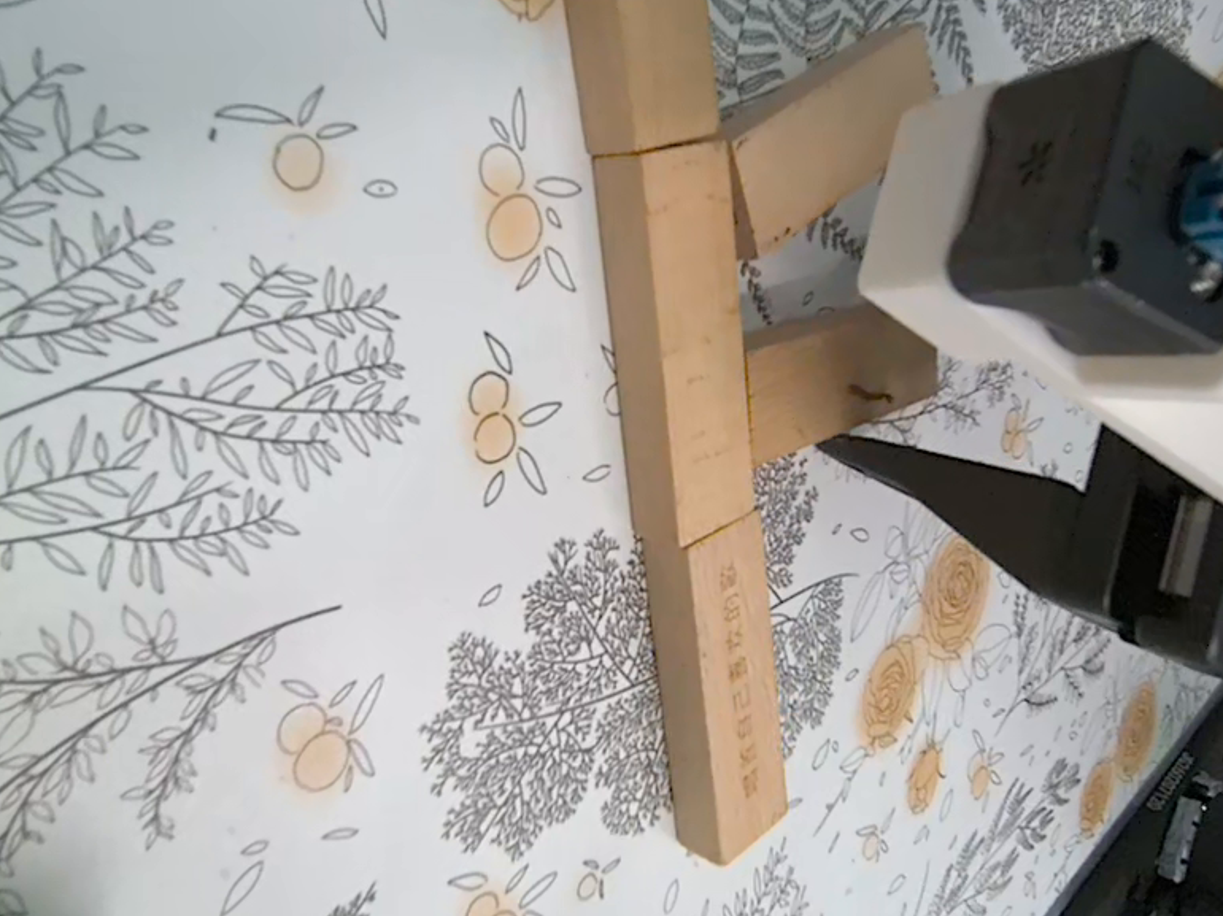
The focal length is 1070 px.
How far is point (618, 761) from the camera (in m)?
0.236
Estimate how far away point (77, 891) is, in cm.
15.9
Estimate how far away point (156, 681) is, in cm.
16.3
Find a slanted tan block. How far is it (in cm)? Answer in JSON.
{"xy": [806, 138], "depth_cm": 23.1}
